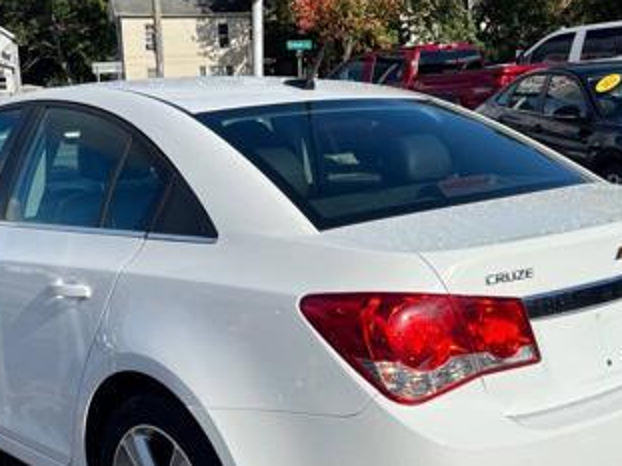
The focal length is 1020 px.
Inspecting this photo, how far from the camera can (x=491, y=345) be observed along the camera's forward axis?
2.52 meters

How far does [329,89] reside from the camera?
3886 millimetres

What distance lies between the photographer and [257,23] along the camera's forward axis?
12790 mm

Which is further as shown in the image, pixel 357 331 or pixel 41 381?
pixel 41 381

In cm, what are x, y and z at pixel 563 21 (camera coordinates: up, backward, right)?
(972, -4801, 1159)

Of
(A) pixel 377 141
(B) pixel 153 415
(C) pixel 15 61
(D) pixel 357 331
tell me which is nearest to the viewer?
(D) pixel 357 331

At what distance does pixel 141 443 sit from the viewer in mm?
3033

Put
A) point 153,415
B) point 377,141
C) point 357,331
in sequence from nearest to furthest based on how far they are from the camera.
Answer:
1. point 357,331
2. point 153,415
3. point 377,141

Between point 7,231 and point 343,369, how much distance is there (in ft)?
5.65

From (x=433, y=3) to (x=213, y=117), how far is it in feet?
141

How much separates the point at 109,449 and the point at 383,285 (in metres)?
1.19

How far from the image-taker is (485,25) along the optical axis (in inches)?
1943

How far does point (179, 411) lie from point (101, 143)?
3.56 ft

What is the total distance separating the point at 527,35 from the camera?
159ft

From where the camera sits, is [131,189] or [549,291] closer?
[549,291]

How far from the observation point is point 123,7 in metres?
55.2

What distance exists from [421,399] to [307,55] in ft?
152

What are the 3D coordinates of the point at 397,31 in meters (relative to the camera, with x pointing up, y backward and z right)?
(8.68, -44.82, 3.70)

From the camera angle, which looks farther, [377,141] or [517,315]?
[377,141]

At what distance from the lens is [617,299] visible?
2827 mm

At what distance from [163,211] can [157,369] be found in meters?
0.52

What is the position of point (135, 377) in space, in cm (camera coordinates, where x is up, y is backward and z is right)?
(-42, -297, -52)

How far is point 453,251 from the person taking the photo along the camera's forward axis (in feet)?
8.34
